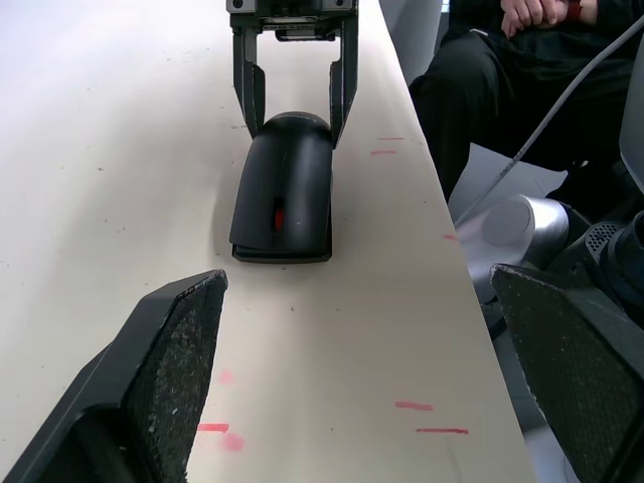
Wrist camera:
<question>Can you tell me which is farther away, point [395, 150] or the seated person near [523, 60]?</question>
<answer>the seated person near [523, 60]</answer>
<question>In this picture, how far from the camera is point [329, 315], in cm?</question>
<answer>about 21 cm</answer>
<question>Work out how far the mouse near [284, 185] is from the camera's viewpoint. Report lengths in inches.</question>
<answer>about 9 in</answer>
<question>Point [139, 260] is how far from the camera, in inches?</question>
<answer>about 9 in</answer>
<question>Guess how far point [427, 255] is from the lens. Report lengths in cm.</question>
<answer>about 23 cm</answer>
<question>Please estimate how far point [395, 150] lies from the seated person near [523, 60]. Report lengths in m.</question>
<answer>about 0.76 m</answer>
